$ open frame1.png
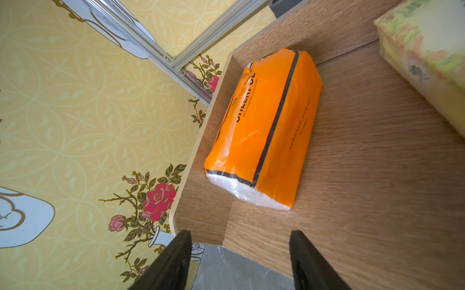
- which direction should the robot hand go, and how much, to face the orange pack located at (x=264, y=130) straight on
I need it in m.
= right by 0.022 and up by 0.034
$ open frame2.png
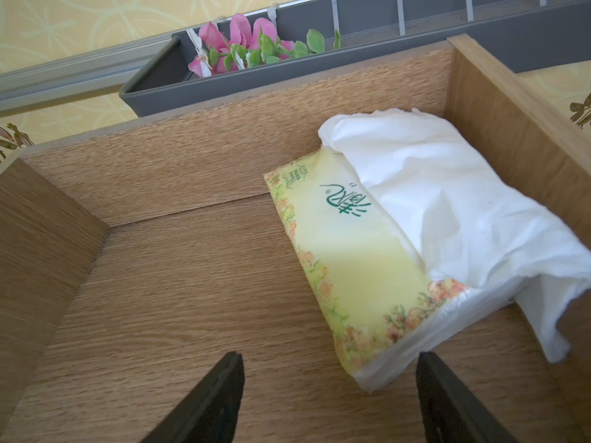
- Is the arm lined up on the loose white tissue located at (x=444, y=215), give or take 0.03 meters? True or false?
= false
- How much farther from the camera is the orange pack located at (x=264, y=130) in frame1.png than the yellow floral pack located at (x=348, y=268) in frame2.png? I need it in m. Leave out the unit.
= 0.041
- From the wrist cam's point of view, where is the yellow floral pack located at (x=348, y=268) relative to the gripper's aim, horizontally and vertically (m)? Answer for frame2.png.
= right by 0.009 and up by 0.026
